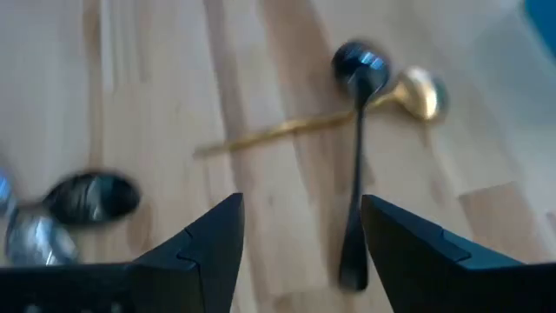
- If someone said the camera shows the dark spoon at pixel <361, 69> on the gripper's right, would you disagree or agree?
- agree
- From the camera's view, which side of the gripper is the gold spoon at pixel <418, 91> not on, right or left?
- left
